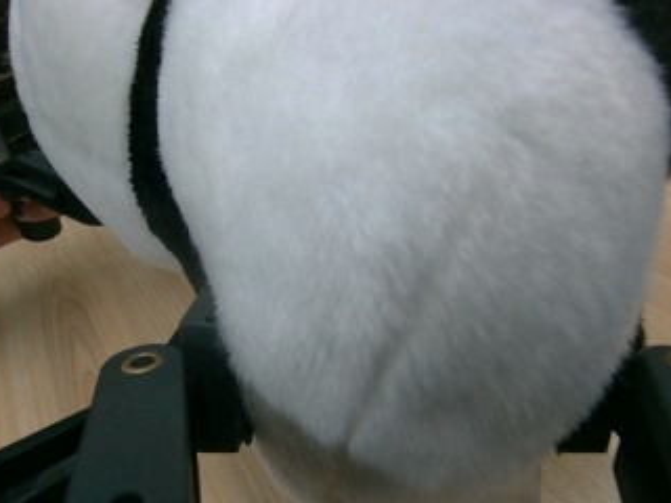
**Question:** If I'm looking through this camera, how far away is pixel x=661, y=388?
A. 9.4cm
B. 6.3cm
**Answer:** B

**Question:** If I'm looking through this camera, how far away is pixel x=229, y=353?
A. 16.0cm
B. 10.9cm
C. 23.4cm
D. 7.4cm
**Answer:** D

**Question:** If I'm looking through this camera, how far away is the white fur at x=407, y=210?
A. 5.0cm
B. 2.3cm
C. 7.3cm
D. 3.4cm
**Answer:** A

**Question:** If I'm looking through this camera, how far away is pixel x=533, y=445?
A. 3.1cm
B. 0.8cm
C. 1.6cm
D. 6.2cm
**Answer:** D

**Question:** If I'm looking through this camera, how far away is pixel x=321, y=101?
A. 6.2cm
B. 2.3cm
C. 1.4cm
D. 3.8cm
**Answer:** A

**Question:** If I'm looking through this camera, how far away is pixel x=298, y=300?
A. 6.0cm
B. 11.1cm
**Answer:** A

